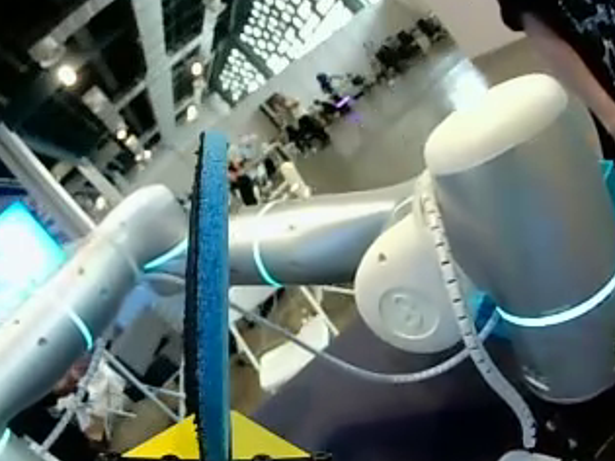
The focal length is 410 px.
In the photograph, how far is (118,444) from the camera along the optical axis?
10.676ft

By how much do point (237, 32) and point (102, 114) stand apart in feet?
10.762

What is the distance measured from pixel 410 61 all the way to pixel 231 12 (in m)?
3.779

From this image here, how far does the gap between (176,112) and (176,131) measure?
0.424 m

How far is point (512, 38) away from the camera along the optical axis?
4873 mm

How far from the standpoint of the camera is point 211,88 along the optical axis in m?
7.914

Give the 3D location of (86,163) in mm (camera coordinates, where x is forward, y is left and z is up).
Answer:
(7245, 4302, 1423)

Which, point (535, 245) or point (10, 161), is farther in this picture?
point (10, 161)

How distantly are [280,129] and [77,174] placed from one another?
162.72 inches

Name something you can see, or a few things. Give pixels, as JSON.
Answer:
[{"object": "insole", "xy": [207, 313]}]

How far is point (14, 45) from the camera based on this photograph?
476.9 centimetres

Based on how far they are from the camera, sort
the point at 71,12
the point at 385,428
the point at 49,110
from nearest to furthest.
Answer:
the point at 385,428, the point at 71,12, the point at 49,110

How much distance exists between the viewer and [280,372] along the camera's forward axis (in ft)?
6.167

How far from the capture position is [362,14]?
7019 millimetres

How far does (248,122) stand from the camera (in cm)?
775.5

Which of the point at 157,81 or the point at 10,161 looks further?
the point at 157,81

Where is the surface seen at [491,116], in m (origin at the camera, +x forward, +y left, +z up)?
(0.179, -0.090, 0.055)

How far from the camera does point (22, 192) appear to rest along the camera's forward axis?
6.355 metres
